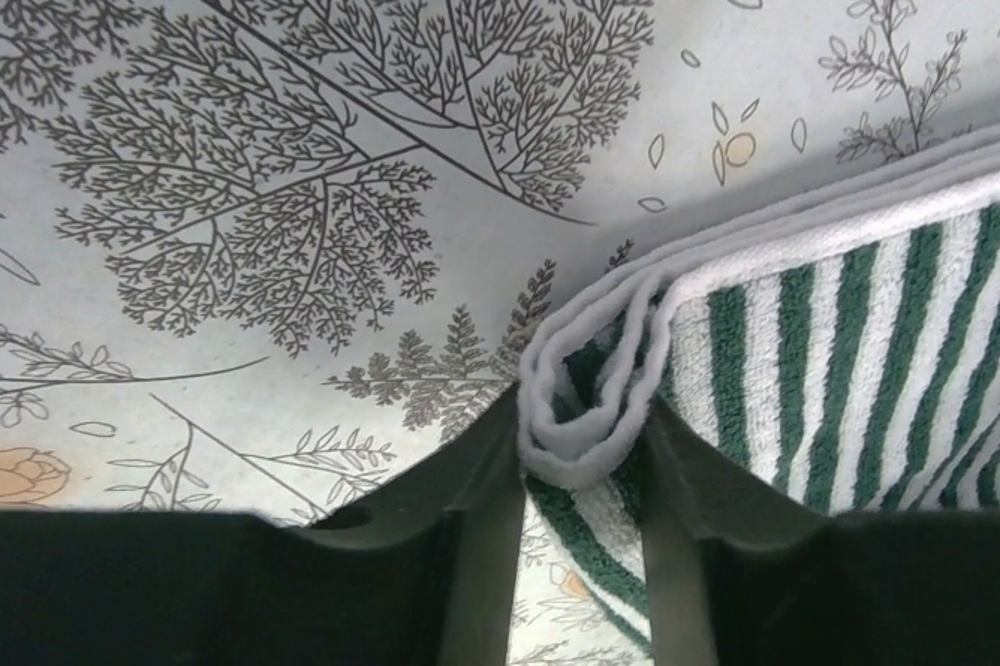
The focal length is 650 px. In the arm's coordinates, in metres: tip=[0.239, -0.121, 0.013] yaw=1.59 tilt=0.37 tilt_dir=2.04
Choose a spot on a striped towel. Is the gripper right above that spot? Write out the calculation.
Striped towel: at (931, 335)
Spot straight below the gripper: (581, 397)
Error right in the picture ≈ 0.094 m
Error up in the picture ≈ -0.002 m
Picture right, in the arm's axes = (cos(yaw), sin(yaw)) = (cos(1.59), sin(1.59)) = (-0.019, 1.000)
Picture up, in the arm's axes = (-sin(yaw), cos(yaw)) = (-1.000, -0.019)
Move = error right × picture right + error up × picture up = 0.094 × (-0.019, 1.000) + (-0.002) × (-1.000, -0.019) = (0.000, 0.094) m
Target = tip + move = (0.239, -0.121) + (0.000, 0.094) = (0.239, -0.027) m
Length of the move = √(0.000² + 0.094²) = 0.094 m
Lined up (within 0.02 m)? 0.094 ≥ 0.02, so no
